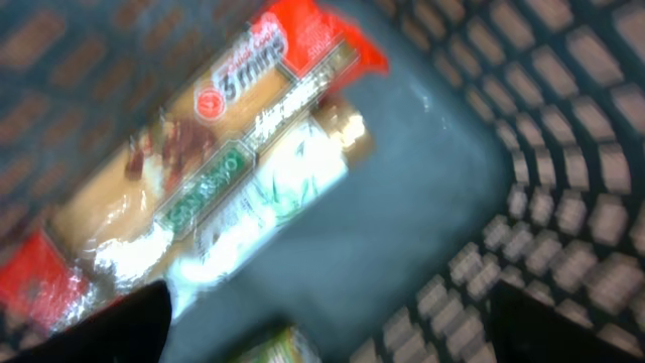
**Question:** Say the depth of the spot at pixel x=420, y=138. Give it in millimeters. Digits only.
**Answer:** 265

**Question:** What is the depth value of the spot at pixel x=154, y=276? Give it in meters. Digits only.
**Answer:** 0.215

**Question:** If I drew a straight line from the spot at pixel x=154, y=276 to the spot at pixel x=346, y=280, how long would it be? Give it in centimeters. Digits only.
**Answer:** 14.2

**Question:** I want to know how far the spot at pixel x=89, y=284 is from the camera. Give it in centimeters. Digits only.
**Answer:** 20.6

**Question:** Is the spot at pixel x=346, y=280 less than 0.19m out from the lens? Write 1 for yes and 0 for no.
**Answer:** 0

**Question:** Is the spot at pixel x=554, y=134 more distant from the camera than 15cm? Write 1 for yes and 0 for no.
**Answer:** 1

